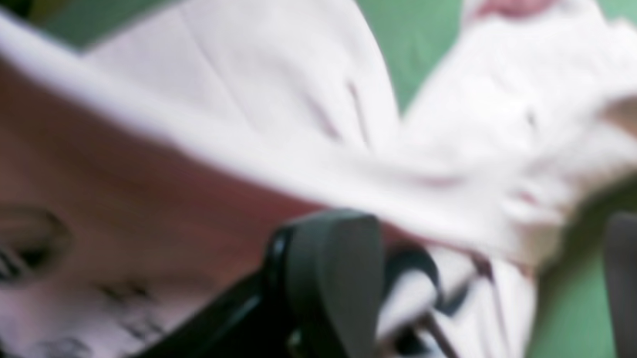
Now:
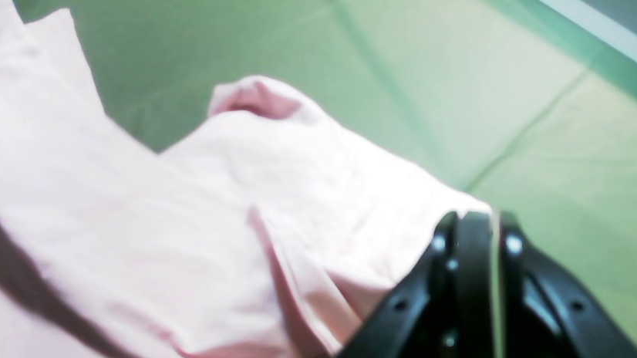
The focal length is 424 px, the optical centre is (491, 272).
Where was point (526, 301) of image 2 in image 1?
on the gripper
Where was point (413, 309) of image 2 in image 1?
on the gripper
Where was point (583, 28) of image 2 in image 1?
out of view
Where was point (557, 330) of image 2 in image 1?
on the gripper
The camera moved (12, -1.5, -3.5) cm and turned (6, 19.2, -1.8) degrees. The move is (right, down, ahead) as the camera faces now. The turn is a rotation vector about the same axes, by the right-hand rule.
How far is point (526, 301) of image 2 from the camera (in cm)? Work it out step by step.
Match in image 1: it moves with the camera, so can't triangulate
Depth by eye ≈ 9.0 cm
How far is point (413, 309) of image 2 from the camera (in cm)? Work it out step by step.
Match in image 1: it moves with the camera, so can't triangulate
Depth by eye ≈ 8.4 cm
